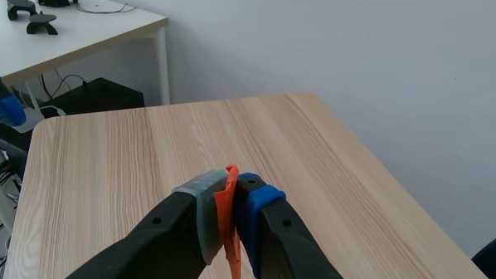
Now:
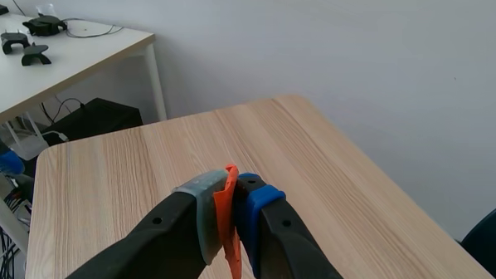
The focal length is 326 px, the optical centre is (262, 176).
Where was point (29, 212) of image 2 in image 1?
[17, 187]
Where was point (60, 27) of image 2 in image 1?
[70, 0]
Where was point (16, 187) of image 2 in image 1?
[6, 159]
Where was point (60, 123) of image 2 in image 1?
[59, 99]
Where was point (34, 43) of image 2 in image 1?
[41, 12]
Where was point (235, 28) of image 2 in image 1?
[252, 20]
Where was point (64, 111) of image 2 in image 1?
[64, 88]
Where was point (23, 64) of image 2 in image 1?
[28, 32]
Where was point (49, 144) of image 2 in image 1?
[46, 117]
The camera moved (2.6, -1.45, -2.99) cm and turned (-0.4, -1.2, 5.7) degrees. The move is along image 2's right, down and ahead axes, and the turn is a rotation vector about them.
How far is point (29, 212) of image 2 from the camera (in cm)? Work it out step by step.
Same point in image 1: (17, 187)
Lens distortion: small
Corrected for the turn = (17, 187) rotated by (0.4, 1.2, -5.7) degrees = (30, 208)
Parallax in y = 208 - 212 = -4 px, too small to triangulate
Depth ≈ 113.9 cm
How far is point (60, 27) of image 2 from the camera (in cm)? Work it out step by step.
Same point in image 1: (70, 0)
Lens distortion: small
Corrected for the turn = (70, 0) rotated by (0.4, 1.2, -5.7) degrees = (62, 19)
Parallax in y = 19 - 27 = -8 px, too small to triangulate
Depth ≈ 112.3 cm
